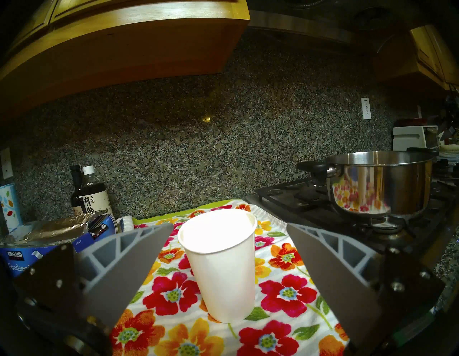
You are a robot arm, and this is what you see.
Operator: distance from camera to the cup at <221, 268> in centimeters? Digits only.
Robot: 14.8
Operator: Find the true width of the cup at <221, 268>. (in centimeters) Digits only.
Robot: 6.5
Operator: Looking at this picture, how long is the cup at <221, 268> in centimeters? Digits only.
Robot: 12.4
